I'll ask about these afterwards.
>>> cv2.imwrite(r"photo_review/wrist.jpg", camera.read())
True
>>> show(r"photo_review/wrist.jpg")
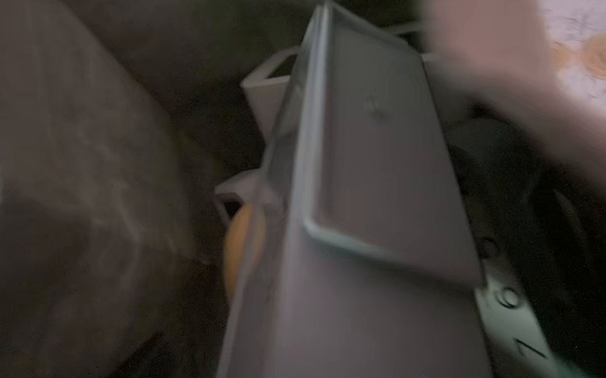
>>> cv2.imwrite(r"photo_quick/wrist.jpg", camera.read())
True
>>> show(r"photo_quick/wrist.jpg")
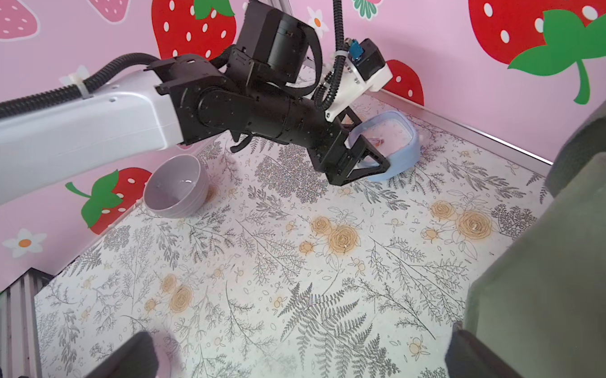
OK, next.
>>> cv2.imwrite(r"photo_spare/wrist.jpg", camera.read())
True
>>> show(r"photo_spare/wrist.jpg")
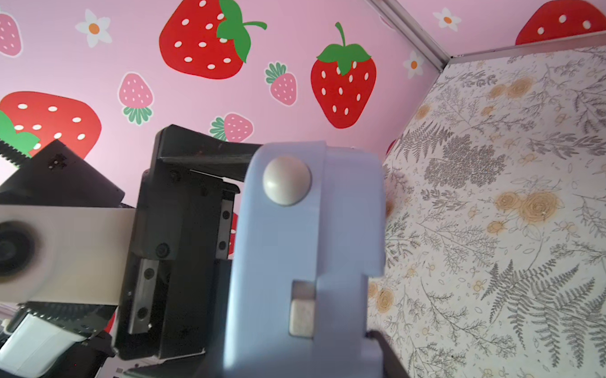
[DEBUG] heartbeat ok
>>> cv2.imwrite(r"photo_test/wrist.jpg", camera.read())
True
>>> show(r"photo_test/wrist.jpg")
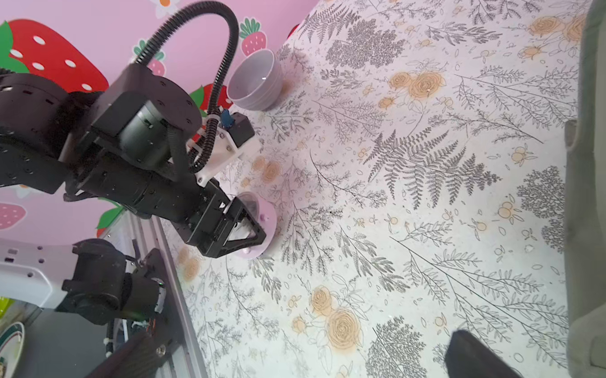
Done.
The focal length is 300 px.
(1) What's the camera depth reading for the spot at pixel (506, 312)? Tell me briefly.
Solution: Roughly 26.8 cm from the viewpoint.
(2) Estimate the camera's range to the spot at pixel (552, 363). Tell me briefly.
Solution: Around 24.0 cm.
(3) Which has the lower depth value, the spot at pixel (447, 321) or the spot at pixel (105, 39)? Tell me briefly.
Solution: the spot at pixel (447, 321)
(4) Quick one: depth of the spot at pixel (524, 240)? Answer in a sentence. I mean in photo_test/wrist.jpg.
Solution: I'd say 28.2 cm.
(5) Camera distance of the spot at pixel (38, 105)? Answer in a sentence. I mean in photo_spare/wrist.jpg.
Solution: The camera is 59.3 cm from the spot at pixel (38, 105).
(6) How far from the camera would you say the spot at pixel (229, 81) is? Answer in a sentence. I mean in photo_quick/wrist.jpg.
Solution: The spot at pixel (229, 81) sits about 24.9 cm away.
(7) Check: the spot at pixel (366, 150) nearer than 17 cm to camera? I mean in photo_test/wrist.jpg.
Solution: No
